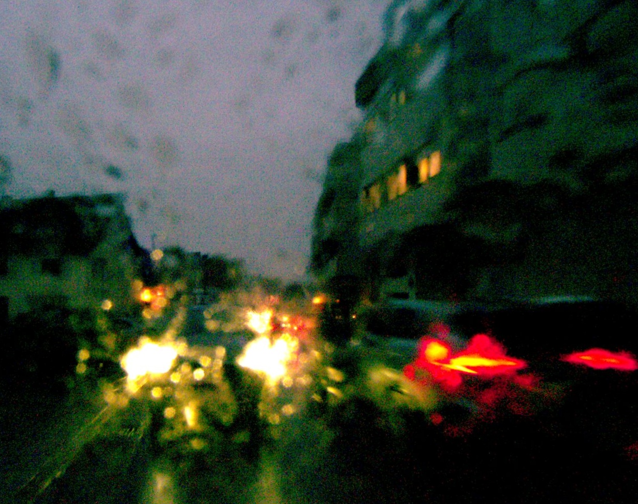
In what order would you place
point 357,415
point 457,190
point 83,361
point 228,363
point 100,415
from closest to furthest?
point 357,415 → point 228,363 → point 100,415 → point 83,361 → point 457,190

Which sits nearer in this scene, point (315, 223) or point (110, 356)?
point (110, 356)

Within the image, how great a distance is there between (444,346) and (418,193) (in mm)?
12611

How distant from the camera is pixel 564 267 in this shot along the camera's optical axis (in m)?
11.5

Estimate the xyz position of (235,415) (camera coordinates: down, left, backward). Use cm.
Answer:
(212, 108, -590)

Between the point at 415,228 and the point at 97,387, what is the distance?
1119 centimetres

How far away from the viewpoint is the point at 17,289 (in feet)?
92.1

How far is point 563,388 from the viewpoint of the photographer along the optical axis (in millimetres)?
3528

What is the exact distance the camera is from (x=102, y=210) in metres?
31.7

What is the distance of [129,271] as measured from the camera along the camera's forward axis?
36.0 meters

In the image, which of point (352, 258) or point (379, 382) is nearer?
point (379, 382)

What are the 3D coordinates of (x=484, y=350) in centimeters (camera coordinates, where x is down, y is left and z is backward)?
(77, -122, -391)

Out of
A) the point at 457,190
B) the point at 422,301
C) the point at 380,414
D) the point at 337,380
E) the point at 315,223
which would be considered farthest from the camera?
the point at 315,223

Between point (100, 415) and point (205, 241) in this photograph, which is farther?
point (100, 415)

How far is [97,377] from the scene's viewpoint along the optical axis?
973cm

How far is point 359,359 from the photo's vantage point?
5961 millimetres

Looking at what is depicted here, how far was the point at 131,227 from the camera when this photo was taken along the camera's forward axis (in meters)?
35.3

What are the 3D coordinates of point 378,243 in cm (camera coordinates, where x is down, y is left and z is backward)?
(-28, -212, -1979)

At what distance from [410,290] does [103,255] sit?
22.0m

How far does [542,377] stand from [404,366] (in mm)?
1443

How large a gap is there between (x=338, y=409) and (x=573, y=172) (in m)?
6.72

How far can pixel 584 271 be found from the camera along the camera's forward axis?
10.9m

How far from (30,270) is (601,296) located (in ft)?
99.1
